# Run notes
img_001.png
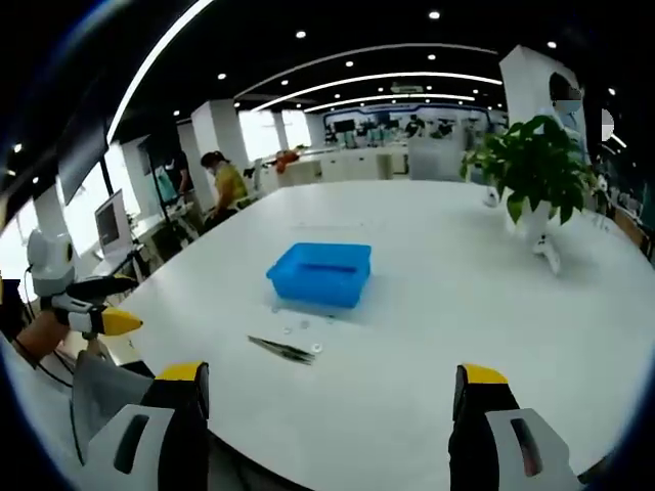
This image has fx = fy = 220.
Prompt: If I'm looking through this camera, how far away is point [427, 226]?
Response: 21.3 inches or so.

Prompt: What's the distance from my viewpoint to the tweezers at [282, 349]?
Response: Around 11.6 inches.

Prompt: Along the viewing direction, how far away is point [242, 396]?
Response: It's 9.1 inches away.

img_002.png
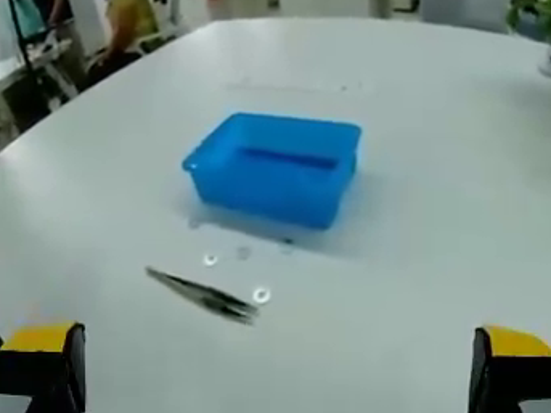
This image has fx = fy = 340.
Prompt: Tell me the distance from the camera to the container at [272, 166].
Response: 16.1 inches, roughly.

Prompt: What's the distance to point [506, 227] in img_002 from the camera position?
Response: Roughly 11.4 inches.

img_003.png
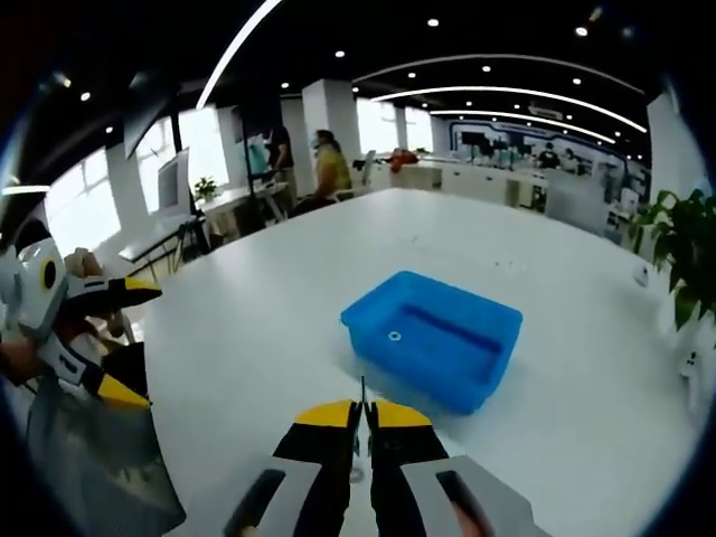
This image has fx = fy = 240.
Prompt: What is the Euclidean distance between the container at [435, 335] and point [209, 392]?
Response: I get 11.2 inches.

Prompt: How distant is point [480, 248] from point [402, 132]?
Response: It's about 246.1 inches.

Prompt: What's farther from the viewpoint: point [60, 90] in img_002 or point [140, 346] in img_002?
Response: Farther: point [60, 90] in img_002

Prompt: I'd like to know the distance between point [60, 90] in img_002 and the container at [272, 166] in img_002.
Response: ~94.8 inches

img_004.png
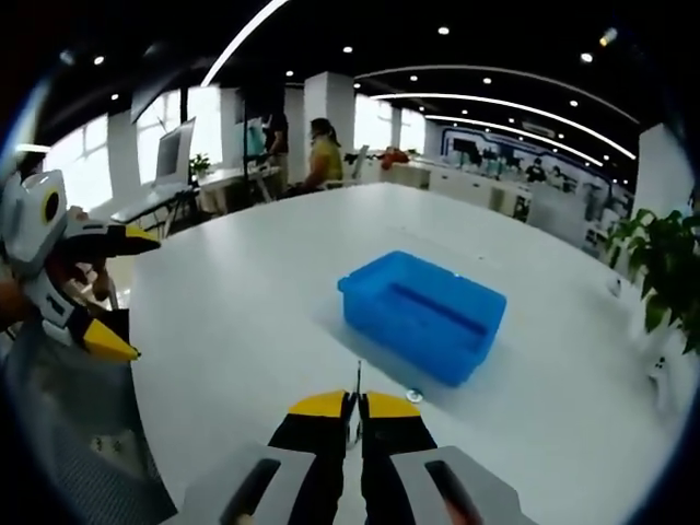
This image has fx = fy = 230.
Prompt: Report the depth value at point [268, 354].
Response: 8.9 inches or so.

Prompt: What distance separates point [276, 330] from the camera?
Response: Estimated at 10.0 inches.

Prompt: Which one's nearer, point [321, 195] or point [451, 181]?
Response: Point [321, 195], I think.

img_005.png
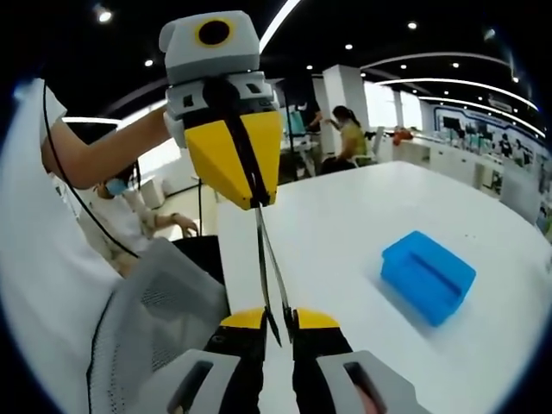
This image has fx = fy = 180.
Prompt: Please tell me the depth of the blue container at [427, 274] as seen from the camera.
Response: 9.8 inches or so.

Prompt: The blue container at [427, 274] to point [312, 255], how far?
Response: 9.7 inches or so.

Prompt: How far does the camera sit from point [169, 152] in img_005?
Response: Roughly 138.0 inches from the viewpoint.

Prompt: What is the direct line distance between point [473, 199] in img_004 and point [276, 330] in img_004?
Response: My estimate is 102.9 inches.

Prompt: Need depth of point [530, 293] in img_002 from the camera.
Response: The camera is 9.1 inches from point [530, 293] in img_002.

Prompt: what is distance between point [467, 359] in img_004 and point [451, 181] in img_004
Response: Roughly 105.2 inches.

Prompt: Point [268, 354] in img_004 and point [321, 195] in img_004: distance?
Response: About 28.6 inches apart.

